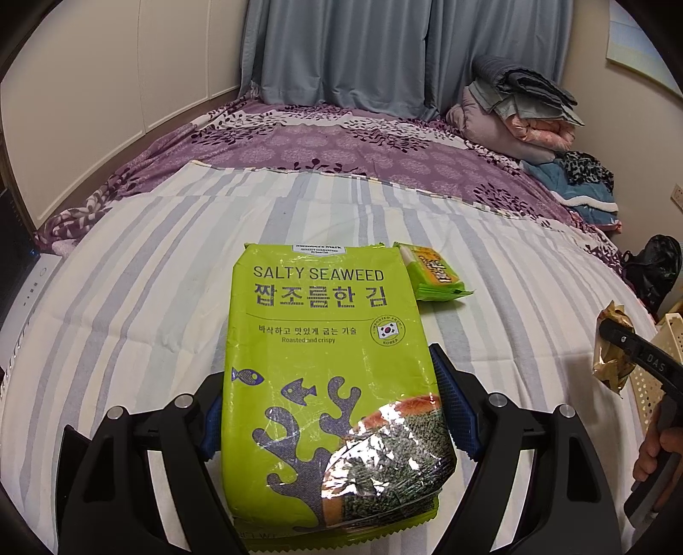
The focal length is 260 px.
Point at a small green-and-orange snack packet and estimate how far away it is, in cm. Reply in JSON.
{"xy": [431, 273], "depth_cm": 22.9}
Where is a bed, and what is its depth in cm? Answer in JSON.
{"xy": [128, 278], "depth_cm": 22.8}
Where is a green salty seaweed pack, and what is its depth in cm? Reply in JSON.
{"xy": [329, 363], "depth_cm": 9.3}
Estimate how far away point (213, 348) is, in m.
0.188
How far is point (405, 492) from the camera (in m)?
0.063
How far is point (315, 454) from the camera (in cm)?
7.1
